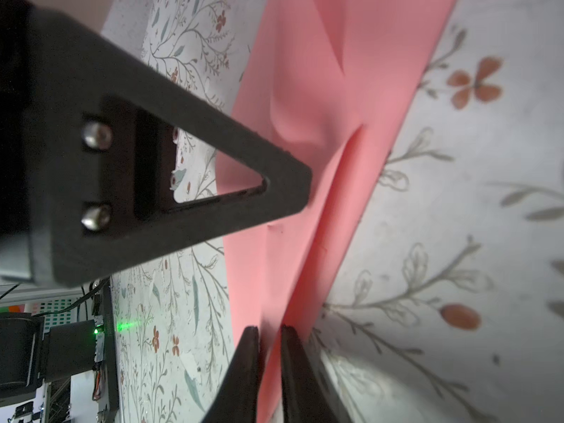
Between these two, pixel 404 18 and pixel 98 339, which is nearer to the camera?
pixel 404 18

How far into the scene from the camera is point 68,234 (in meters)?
0.059

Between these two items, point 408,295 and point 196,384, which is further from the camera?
point 196,384

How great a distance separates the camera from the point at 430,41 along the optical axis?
2.73 inches

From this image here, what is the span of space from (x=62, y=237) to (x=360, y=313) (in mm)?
89

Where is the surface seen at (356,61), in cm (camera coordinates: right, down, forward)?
(2.6, -4.9, 8.2)

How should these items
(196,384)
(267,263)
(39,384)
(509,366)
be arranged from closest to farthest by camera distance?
(509,366) → (267,263) → (196,384) → (39,384)

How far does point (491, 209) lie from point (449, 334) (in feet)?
0.102

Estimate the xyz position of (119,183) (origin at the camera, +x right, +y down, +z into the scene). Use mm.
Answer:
(-49, -8, 68)

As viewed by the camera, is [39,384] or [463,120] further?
[39,384]

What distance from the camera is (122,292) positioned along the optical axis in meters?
0.306

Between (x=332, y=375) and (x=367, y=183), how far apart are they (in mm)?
64

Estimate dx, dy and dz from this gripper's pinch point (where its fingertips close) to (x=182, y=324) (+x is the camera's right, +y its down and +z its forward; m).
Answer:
(-0.069, 0.030, 0.078)

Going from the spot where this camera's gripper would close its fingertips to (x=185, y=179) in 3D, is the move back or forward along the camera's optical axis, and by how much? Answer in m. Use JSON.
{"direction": "forward", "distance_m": 0.094}

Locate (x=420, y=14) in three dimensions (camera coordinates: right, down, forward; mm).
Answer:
(41, -55, 71)

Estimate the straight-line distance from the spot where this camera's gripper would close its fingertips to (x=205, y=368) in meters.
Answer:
0.078

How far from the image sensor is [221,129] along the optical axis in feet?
0.226

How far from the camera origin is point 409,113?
7.3cm

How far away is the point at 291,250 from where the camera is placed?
97 millimetres

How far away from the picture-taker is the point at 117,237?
0.214ft

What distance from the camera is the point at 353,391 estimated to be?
0.262ft

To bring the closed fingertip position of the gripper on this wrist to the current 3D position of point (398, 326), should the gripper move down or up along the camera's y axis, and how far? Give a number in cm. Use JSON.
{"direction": "up", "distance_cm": 1.7}

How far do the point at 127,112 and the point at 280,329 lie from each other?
90 millimetres

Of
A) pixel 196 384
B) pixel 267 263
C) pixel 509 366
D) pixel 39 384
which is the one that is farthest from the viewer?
pixel 39 384

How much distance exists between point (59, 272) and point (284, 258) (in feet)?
0.234

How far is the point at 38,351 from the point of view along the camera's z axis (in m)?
0.270

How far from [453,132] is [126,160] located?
0.309ft
